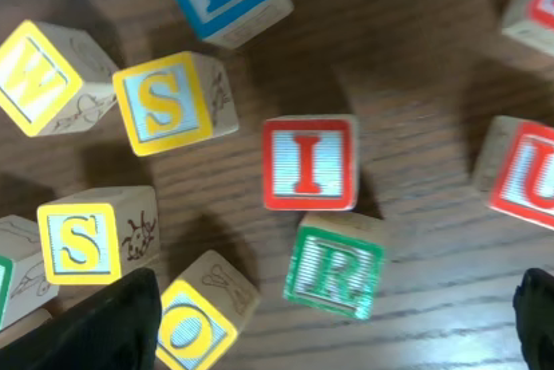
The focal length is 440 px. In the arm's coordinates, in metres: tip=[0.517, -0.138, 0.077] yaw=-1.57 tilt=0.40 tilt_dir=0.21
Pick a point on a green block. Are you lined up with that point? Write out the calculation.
Green block: pixel (335, 268)
Going straight down, the gripper lands at: (344, 233)
Error right in the picture ≈ -0.003 m
Error up in the picture ≈ -0.013 m
Picture right, in the arm's axes = (cos(yaw), sin(yaw)) = (cos(-1.57), sin(-1.57)) = (0.001, -1.000)
Picture up, in the arm's axes = (-sin(yaw), cos(yaw)) = (1.000, 0.001)
Move = error right × picture right + error up × picture up = -0.003 × (0.001, -1.000) + (-0.013) × (1.000, 0.001) = (-0.013, 0.003) m
Target = tip + move = (0.517, -0.138) + (-0.013, 0.003) = (0.504, -0.135) m
Distance to move = √((-0.013)² + 0.003²) = 0.013 m
Lined up (within 0.02 m)? 0.013 < 0.02, so yes
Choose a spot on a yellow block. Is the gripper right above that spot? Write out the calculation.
Yellow block: pixel (159, 89)
Going straight down, the gripper lands at: (344, 233)
Error right in the picture ≈ -0.063 m
Error up in the picture ≈ 0.047 m
Picture right, in the arm's axes = (cos(yaw), sin(yaw)) = (cos(-1.57), sin(-1.57)) = (0.001, -1.000)
Picture up, in the arm's axes = (-sin(yaw), cos(yaw)) = (1.000, 0.001)
Move = error right × picture right + error up × picture up = -0.063 × (0.001, -1.000) + 0.047 × (1.000, 0.001) = (0.047, 0.063) m
Target = tip + move = (0.517, -0.138) + (0.047, 0.063) = (0.564, -0.075) m
Distance to move = √(0.047² + 0.063²) = 0.079 m
Lined up (within 0.02 m)? 0.079 ≥ 0.02, so no
